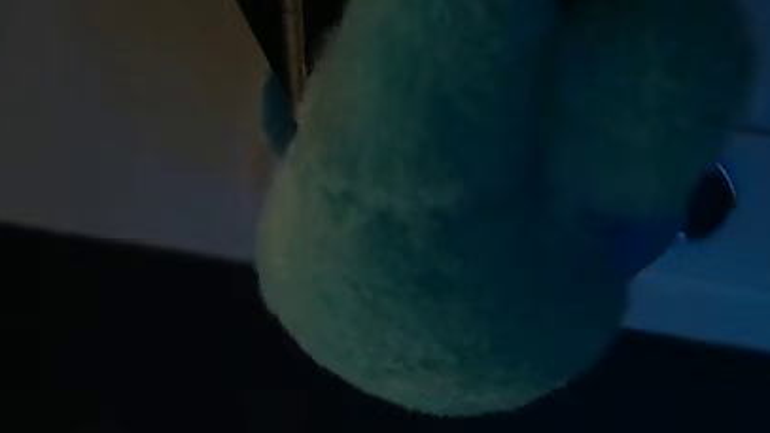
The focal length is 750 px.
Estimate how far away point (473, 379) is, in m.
0.074
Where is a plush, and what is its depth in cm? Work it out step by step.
Location: (496, 163)
Edges: (324, 53), (724, 144)
Apparent size = sqrt((724 - 324)**2 + (144 - 53)**2) = 410 px
Physical size ~ 3.7 cm
Distance = focal length * physical size / apparent size = 750 * 3.7 / 410 = 6.8 cm
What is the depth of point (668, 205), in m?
0.069
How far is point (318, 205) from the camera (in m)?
0.067
